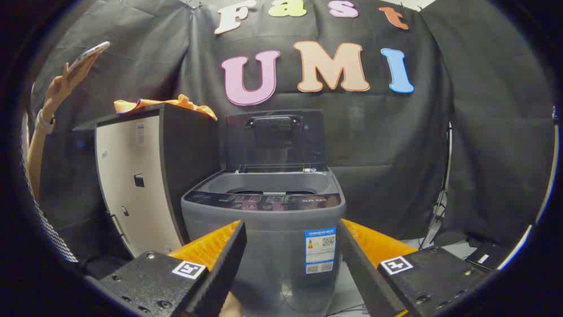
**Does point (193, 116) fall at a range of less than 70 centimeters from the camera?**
Yes

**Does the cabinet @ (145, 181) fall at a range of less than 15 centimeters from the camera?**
No

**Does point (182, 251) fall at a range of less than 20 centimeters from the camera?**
Yes

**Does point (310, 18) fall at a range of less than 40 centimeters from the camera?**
No

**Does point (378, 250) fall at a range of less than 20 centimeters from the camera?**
Yes

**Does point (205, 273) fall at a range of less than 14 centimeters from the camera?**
Yes

